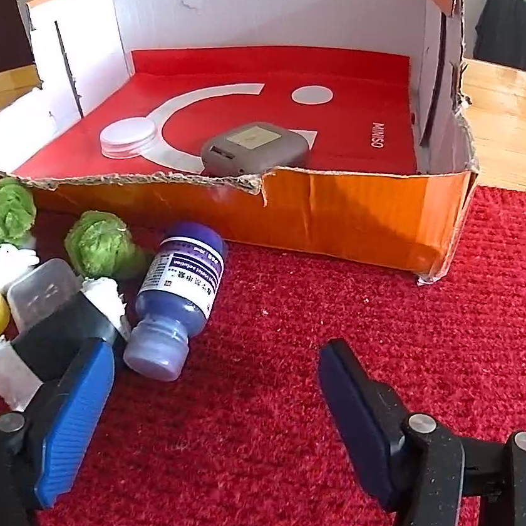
Input: Suppose the image is a map with north at the top. Is the purple bottle at (180, 297) north of the white round lid?
Output: no
Input: In a NumPy image array indexed as img[row, col] with row 0 at the top, is the row index of the white round lid smaller than that of the purple bottle at (180, 297)?
Output: yes
Input: To spot the white round lid near the end of an edge-to-edge sweep of the photo, should the sweep begin at the right or left edge?
Output: right
